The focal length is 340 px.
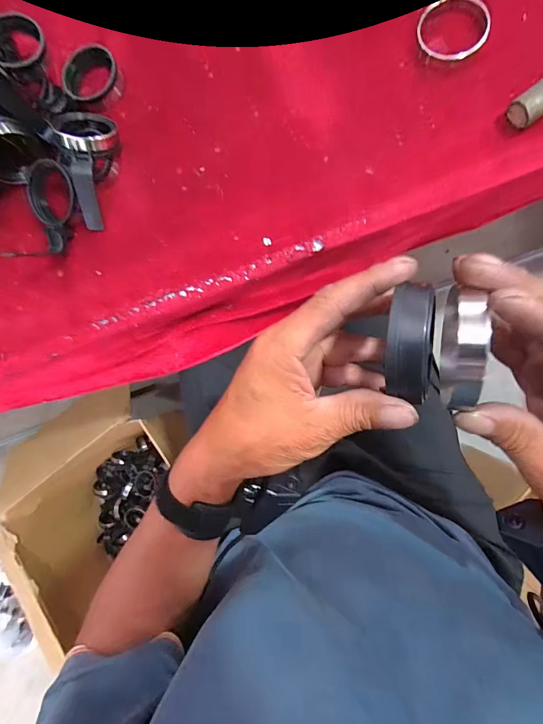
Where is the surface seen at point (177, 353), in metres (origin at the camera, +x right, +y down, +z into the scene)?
(-0.123, -0.011, 0.442)

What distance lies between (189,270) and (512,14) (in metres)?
0.437

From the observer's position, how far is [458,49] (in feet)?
1.192

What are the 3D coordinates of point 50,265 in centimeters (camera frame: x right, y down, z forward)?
(-28.1, -12.3, 42.7)

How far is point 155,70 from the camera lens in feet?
1.401

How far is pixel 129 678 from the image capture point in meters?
0.232

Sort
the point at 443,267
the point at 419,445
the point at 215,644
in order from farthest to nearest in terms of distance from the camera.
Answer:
the point at 443,267 → the point at 419,445 → the point at 215,644

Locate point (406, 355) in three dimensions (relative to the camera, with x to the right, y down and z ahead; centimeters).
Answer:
(6.7, -0.3, 16.9)

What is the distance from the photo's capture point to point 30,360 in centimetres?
43.1

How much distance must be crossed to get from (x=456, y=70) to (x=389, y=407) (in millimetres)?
414

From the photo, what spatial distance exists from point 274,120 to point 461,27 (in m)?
0.214

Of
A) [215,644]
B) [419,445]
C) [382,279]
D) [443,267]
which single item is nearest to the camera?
[382,279]

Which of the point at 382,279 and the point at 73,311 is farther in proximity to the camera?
the point at 73,311

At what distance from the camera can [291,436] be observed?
0.190 metres

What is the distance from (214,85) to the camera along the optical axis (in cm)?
41.3

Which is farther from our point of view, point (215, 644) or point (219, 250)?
point (219, 250)

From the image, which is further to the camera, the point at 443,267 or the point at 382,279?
the point at 443,267

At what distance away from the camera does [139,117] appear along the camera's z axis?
0.423 metres

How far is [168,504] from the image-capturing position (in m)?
0.229

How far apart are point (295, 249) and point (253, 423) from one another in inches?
9.78

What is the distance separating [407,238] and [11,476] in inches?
46.58

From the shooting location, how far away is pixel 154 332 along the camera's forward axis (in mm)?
421

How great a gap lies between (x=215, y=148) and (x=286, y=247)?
155mm
